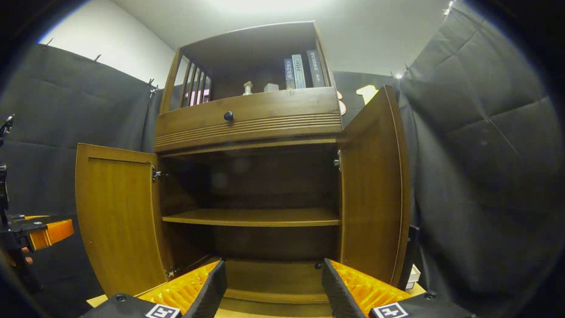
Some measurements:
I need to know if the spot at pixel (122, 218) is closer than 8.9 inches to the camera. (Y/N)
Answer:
N
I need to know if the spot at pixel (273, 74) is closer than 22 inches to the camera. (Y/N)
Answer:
N
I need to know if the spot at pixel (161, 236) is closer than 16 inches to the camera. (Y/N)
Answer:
N
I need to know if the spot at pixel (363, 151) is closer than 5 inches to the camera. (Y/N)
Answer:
N
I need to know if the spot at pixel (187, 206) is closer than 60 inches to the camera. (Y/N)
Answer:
Y
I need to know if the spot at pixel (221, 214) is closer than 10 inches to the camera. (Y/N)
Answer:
N
